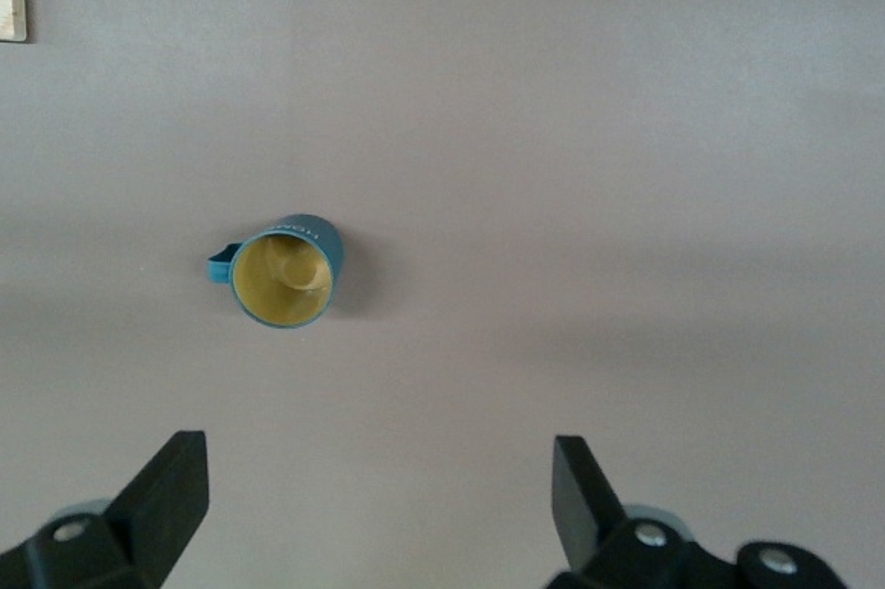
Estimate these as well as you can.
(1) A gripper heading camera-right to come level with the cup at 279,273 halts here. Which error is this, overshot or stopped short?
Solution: overshot
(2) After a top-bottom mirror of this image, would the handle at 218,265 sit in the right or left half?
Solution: left
